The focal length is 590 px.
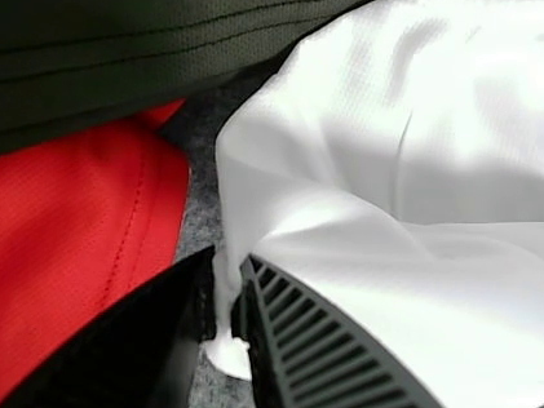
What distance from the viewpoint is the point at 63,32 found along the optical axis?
13.3cm

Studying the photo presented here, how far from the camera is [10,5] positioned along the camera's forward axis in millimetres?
127

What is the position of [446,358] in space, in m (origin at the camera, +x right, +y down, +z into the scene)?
(0.048, 0.043, 0.169)

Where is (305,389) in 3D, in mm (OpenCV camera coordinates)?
(5, 27, 89)

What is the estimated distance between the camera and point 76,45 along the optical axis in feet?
0.443

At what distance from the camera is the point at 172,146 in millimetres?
171

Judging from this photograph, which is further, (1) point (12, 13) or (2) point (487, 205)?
(2) point (487, 205)

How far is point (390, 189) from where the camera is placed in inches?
6.92

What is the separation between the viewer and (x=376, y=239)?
162 mm

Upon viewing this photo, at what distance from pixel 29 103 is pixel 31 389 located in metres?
0.071

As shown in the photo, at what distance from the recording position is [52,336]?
166 mm

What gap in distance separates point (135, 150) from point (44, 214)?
0.100 ft

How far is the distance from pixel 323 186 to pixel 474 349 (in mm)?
62

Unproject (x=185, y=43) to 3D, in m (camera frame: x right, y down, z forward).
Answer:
(-0.022, -0.042, 0.149)

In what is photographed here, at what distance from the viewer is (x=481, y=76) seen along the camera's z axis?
0.565 ft

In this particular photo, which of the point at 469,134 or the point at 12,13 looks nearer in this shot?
the point at 12,13

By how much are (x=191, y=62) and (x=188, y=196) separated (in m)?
0.044

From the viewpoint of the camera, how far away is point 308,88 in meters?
0.164

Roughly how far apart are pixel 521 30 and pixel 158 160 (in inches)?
4.29

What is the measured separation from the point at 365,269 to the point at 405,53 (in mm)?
61
